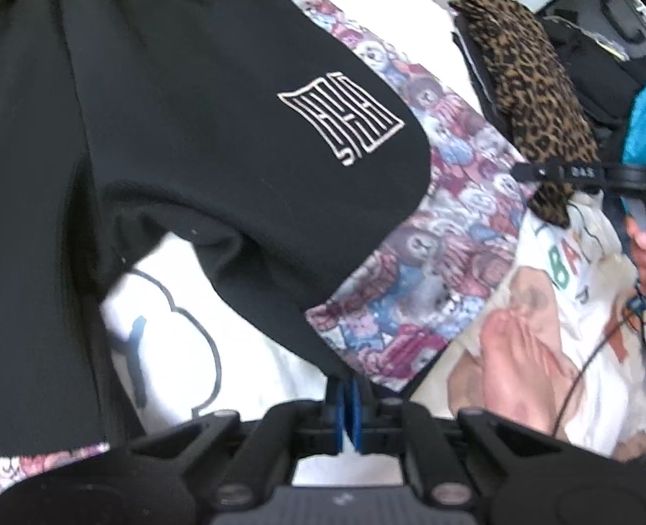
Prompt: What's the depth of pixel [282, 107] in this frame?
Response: Around 246 mm

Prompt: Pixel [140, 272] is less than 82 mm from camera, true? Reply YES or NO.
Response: NO

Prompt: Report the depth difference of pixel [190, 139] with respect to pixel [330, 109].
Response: Around -61 mm

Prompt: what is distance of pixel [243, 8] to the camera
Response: Around 261 mm

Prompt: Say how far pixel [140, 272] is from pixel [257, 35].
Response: Around 213 mm

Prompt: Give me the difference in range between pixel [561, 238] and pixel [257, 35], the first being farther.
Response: Around 94 mm

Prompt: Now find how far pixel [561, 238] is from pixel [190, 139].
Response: Around 385 mm

